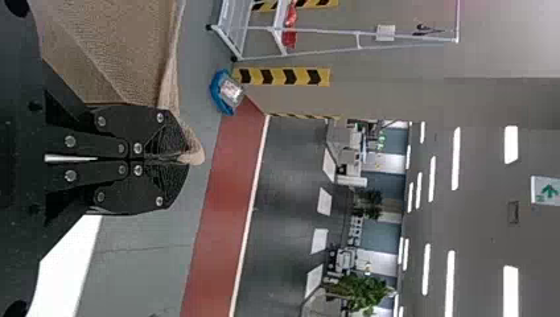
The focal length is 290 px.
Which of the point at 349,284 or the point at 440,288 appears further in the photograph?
the point at 349,284

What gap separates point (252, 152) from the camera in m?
2.915

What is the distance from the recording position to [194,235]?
6.770 ft

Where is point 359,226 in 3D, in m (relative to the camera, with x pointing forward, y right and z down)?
(13.574, 3.581, 3.283)

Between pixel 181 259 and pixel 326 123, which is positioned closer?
pixel 181 259

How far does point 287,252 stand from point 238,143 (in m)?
2.491

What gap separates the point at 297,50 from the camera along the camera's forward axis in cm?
214.2

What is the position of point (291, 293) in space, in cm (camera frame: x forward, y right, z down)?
(490.2, 11.8, 234.5)

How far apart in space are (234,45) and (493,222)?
384.2cm

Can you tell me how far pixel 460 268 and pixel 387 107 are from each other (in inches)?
155.40

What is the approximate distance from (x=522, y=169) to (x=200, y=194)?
3371 millimetres

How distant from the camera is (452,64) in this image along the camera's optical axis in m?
1.819

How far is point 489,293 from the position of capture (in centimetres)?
357.3

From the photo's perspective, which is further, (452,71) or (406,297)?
(406,297)

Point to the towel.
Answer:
[119, 53]

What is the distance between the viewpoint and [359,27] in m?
2.083

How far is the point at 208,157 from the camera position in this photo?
2.140 metres

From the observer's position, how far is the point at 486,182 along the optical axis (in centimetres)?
406.8
